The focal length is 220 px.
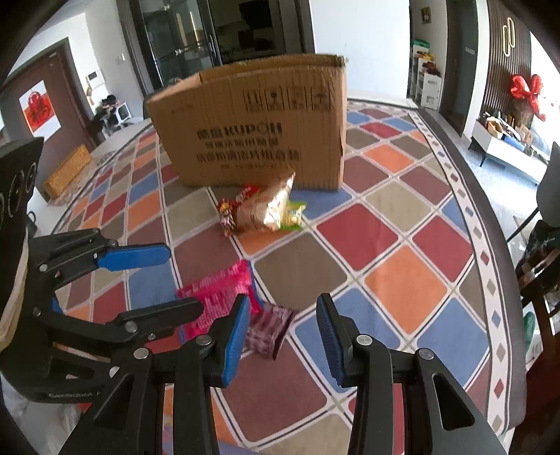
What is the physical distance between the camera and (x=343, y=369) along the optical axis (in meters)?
0.068

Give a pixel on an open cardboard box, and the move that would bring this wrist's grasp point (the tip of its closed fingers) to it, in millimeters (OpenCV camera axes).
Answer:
[259,130], offset (-25, -151, 72)

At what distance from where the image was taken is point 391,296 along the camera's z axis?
169 mm

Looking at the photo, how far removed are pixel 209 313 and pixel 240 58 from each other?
374.8 centimetres

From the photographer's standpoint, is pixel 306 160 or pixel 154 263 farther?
pixel 306 160

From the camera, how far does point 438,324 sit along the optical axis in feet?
0.472

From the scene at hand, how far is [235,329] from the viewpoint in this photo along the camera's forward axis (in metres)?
0.089

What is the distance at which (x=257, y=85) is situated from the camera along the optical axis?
15.9cm

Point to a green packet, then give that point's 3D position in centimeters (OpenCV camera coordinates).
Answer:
[294,217], at (1.1, -2.4, 21.8)

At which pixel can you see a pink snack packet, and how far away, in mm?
(217, 298), 164 mm

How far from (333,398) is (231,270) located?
133 mm

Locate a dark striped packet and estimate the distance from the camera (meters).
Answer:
(268,329), 0.160 meters

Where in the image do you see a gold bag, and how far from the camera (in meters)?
(266, 210), 0.191 meters

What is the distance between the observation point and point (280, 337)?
0.156 meters

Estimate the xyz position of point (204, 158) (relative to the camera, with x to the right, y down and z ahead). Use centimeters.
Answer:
(-9.9, -10.5, 24.6)

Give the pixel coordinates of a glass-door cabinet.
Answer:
(189, 39)

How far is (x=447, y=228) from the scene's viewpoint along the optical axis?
20.2cm

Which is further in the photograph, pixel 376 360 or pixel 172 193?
pixel 172 193

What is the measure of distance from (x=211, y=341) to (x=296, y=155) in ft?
0.657

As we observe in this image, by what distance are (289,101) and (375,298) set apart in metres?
0.193

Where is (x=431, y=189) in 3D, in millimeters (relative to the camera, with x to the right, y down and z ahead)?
(205, -72, 242)

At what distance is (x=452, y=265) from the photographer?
17.4 cm

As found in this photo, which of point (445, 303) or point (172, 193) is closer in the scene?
point (445, 303)
